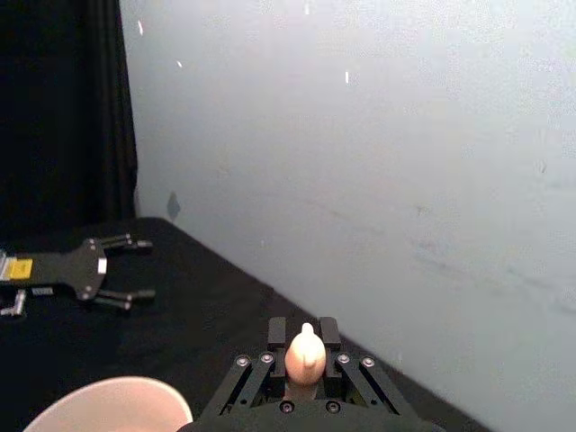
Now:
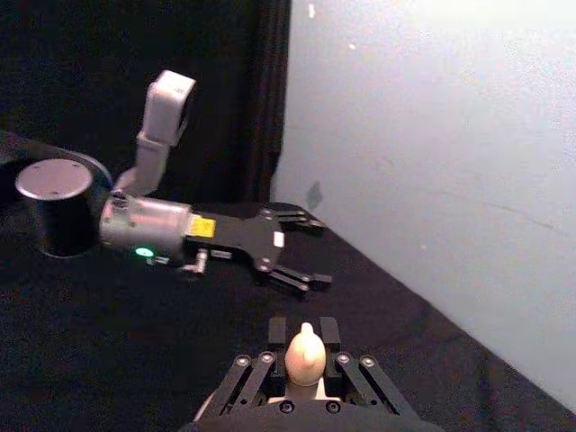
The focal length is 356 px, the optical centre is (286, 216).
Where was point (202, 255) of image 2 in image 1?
[21, 296]
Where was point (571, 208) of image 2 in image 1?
[346, 199]
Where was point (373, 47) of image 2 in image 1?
[197, 65]
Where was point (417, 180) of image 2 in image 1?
[248, 185]
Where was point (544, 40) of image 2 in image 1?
[311, 68]
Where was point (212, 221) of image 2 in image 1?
[30, 262]
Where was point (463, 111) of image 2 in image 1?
[270, 123]
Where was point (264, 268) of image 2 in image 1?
[85, 297]
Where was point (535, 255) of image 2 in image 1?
[333, 238]
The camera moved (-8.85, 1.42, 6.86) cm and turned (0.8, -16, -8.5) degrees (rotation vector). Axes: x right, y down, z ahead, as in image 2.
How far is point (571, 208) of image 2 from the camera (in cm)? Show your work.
Same point in image 1: (346, 199)
Lens distortion: small
With the camera's turn undone = (346, 199) rotated by (-0.8, 16, 8.5) degrees = (458, 220)
Parallax in x = 458 - 571 = -113 px
Pixels from centre = 458 - 286 = 172 px
Depth = (focal length * move right - pixels from centre * move ahead) / parallax = (356 * (-8.85) - 172 * 6.86) / (-113) = (-3150.6 - 1179.92) / (-113) = -4330.52 / (-113) = 38.3 cm
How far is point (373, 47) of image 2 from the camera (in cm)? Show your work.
Same point in image 1: (197, 65)
Lens distortion: small
With the camera's turn undone = (197, 65) rotated by (-0.8, 16, 8.5) degrees = (320, 70)
Parallax in x = 320 - 373 = -53 px
Pixels from centre = 320 - 286 = 34 px
Depth = (focal length * move right - pixels from centre * move ahead) / parallax = (356 * (-8.85) - 34 * 6.86) / (-53) = (-3150.6 - 233.24) / (-53) = -3383.84 / (-53) = 63.8 cm
